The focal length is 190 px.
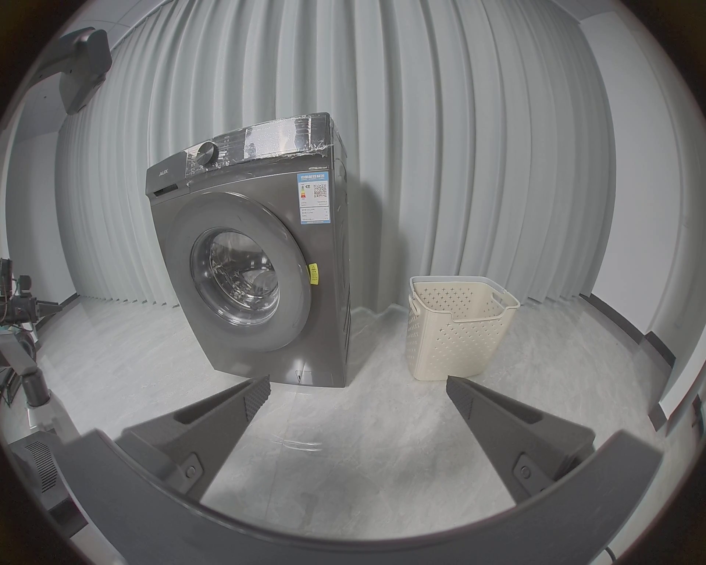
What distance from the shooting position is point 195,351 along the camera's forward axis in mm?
799

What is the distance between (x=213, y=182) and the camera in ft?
1.180

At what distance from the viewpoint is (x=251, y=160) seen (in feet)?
1.105

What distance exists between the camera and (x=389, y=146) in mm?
753

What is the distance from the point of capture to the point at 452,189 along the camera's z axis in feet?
2.754

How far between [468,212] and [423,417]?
96.7cm

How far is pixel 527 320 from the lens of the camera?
3.098 ft

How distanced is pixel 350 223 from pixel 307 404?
0.820 m

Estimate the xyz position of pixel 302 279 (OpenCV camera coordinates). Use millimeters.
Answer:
(-126, -8, 463)

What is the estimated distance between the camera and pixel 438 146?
0.746 m

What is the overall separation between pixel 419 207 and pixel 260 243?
30.99 inches

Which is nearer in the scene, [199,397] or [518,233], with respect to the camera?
[199,397]

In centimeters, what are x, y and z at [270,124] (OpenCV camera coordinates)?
(-17.6, -33.5, 31.2)

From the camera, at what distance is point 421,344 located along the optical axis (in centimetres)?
60.8

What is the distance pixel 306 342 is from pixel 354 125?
36.82 inches

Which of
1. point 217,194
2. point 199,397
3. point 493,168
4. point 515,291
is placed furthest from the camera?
point 515,291

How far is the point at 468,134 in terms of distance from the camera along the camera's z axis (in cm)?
68.7

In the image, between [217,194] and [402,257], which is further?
[402,257]

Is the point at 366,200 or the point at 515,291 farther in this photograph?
the point at 515,291

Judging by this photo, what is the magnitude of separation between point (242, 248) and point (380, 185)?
2.150 feet

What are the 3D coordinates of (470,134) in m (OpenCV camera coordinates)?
(0.569, -0.716, 0.688)

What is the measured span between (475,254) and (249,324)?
1147 mm

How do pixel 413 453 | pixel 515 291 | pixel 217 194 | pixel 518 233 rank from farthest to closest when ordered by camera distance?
pixel 515 291, pixel 518 233, pixel 413 453, pixel 217 194
